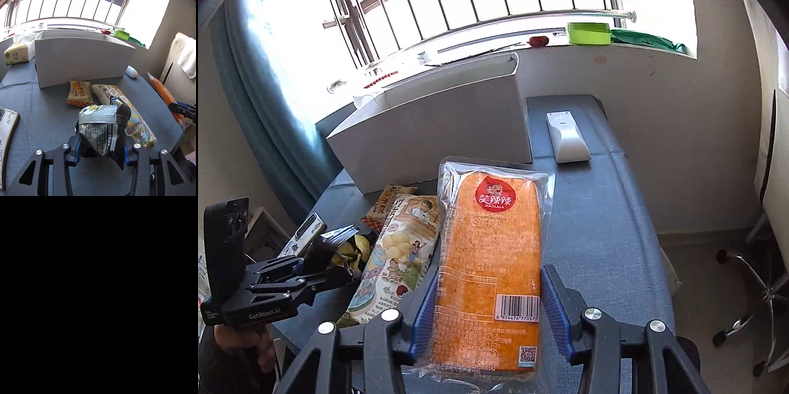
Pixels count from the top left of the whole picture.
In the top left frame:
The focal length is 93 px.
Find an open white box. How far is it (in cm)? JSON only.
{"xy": [80, 60], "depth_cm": 19.6}
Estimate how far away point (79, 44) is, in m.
0.161
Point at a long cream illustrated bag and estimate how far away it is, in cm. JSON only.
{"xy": [133, 120], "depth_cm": 14.4}
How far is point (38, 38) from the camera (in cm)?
15.8
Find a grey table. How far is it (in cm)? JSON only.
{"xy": [43, 113], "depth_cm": 15.2}
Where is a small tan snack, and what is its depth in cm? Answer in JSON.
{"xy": [79, 93], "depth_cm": 18.9}
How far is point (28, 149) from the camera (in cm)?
10.1
